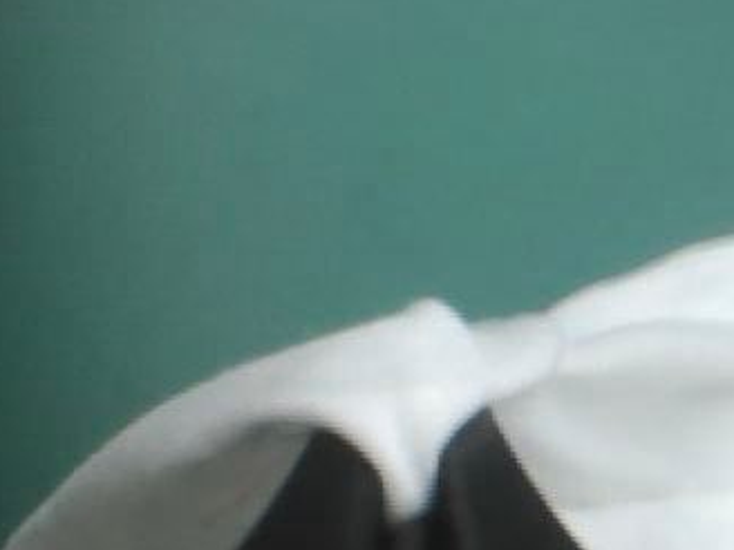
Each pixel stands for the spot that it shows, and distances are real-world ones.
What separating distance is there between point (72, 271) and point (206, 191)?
67 millimetres

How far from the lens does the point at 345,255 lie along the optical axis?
0.491 m

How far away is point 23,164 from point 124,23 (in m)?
0.086

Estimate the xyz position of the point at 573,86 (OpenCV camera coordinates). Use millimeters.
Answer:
(104, -95, 549)

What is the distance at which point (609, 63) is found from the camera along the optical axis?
55.8 centimetres

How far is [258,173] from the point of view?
500 mm

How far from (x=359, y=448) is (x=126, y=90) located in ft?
1.405

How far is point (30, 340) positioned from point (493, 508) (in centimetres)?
38.9

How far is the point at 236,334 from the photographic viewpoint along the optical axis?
0.468 metres

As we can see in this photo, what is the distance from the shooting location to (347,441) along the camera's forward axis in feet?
0.341

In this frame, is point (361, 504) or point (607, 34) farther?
point (607, 34)

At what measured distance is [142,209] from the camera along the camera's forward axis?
484 mm

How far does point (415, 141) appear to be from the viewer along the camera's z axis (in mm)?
520

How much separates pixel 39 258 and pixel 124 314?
0.141 ft

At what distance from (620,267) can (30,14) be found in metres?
0.298

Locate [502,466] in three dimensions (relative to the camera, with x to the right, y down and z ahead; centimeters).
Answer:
(1.2, 1.7, 10.0)

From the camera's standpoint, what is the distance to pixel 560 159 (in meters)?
0.530

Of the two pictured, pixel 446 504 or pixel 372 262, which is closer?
pixel 446 504

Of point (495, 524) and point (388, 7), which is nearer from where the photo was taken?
point (495, 524)

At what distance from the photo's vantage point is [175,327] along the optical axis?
0.465 m

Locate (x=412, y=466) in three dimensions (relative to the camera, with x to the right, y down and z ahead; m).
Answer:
(0.004, 0.017, 0.102)
